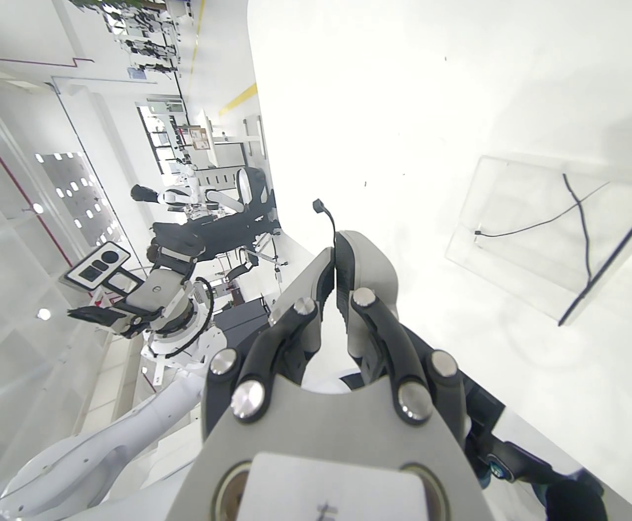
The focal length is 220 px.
**Estimate how far from the lens point (86, 102) is. Use cm. No need to be exact.**
455 centimetres

**I'd like the distance from the camera to point (542, 345). Use cm. No need to be exact.**
19 centimetres

**How far is point (444, 42) away from point (206, 57)? Use cm. No need to be exact.**
493 centimetres

**Estimate the distance from the camera to point (355, 327). Use cm. No need to be exact.**
9 centimetres

**For this photo, is point (245, 159) or point (444, 42) closer to the camera?**
Point (444, 42)

**nearer the camera? point (424, 91) or point (206, 57)**
Point (424, 91)

**how far point (424, 91) from point (355, 327)
Use cm. No need to be exact.**
25 centimetres

